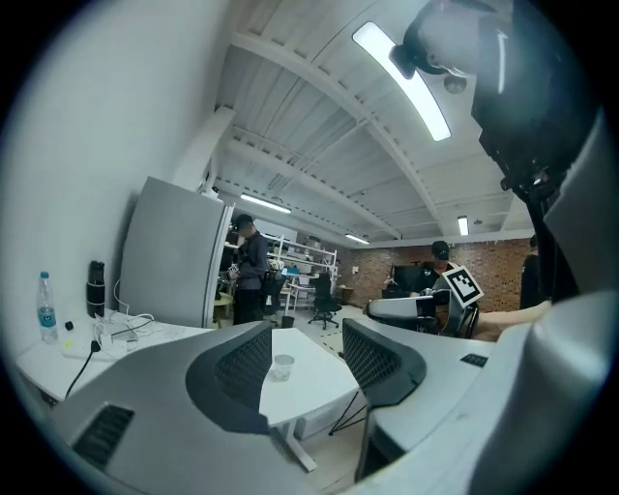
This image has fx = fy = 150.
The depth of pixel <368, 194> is 295.5 cm.
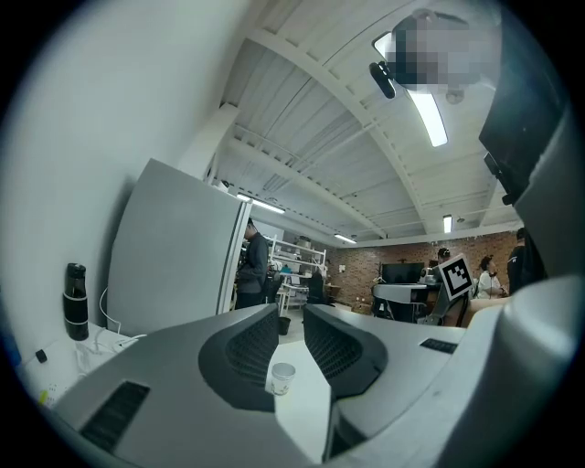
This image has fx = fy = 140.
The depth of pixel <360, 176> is 231.5 cm.
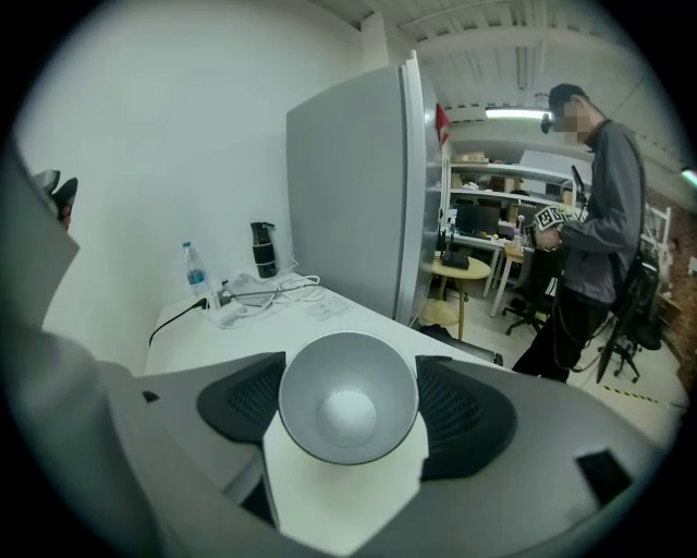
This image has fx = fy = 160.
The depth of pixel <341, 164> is 47.2 cm.
